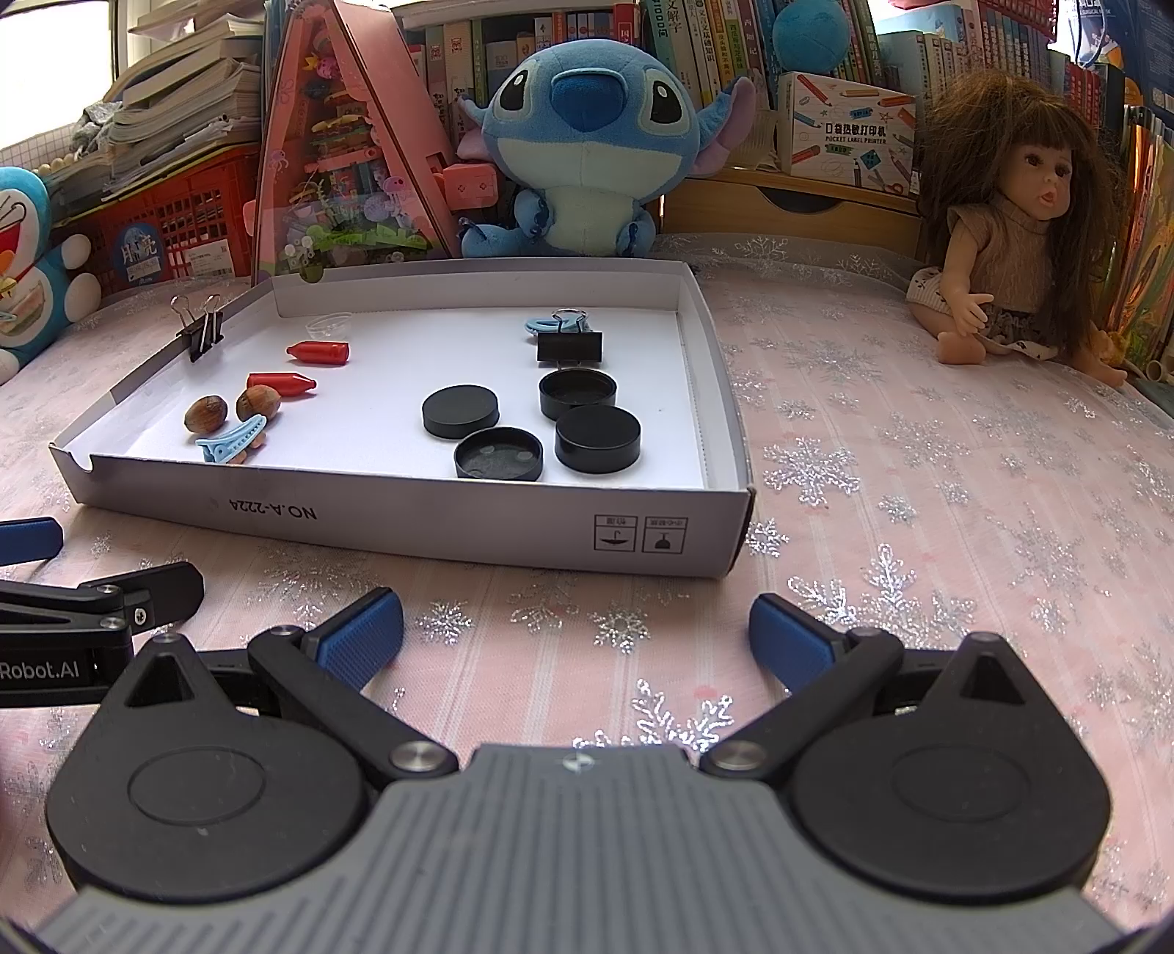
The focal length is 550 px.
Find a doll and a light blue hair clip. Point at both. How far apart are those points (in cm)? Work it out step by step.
Doll: at (984, 223), depth ~ 29.5 cm
Light blue hair clip: at (569, 319), depth ~ 30.1 cm
Difference in the image plane ~ 32.4 cm
Depth difference = 30.1 - 29.5 = 0.6 cm
Total distance = sqrt(difference in the image plane**2 + depth difference**2) = sqrt(32.4**2 + 0.6**2) = 32.4 cm
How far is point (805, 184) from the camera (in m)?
0.39
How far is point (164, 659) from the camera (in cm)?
6.7
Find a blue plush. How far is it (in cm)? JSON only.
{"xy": [588, 124], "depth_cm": 28.7}
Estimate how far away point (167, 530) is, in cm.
17.5
